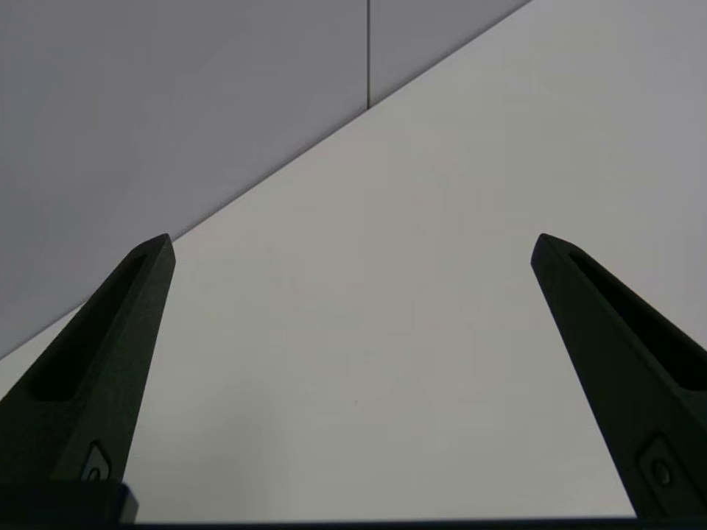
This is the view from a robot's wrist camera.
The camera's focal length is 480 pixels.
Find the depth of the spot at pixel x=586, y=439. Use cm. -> Roughly 32.7 cm
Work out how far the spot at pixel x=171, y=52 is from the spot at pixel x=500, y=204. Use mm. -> Roughly 287 mm
